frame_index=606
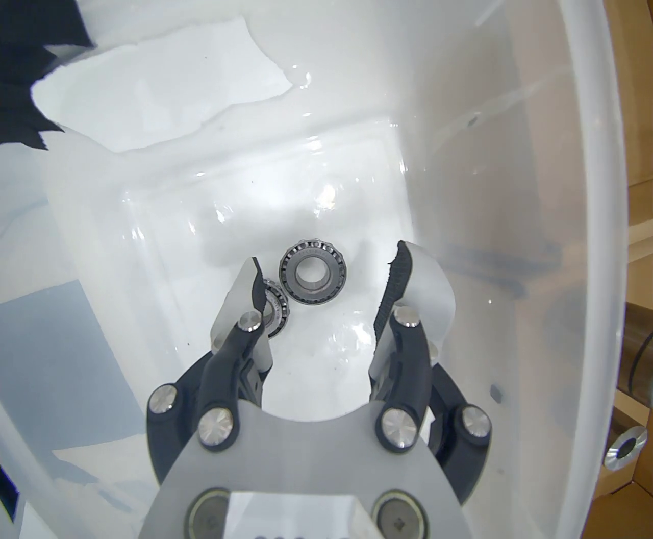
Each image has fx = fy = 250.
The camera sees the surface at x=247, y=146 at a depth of 5.5 inches.
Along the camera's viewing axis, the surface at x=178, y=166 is 5.6 inches out.
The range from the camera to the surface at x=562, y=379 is 2.9 inches.
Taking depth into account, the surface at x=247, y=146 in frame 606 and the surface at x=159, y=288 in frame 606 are 4.1 inches apart.
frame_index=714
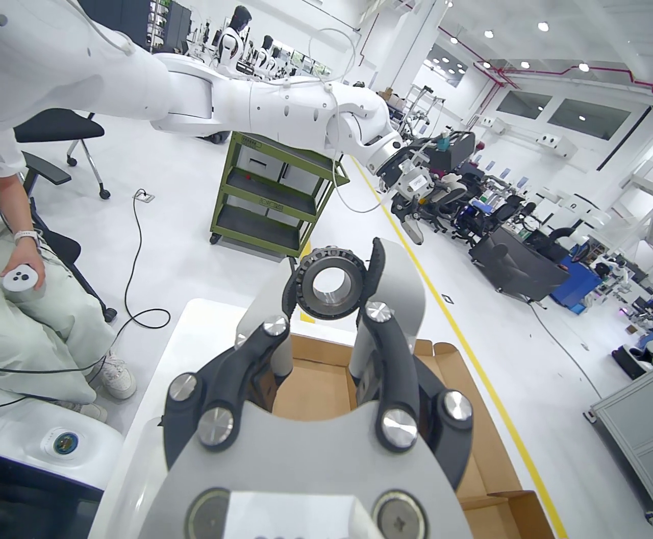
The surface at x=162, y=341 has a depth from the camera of 42.5 inches.
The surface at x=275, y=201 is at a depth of 61.1 inches.
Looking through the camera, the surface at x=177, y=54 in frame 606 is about 5.1 inches away.
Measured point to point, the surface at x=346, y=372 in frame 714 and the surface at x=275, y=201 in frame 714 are 46.7 inches apart.
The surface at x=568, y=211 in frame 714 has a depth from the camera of 120.1 inches.
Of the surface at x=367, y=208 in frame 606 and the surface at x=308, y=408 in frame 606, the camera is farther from the surface at x=308, y=408 in frame 606.
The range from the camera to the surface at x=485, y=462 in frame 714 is 17.2 inches.
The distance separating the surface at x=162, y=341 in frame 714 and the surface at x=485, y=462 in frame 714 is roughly 47.8 inches.
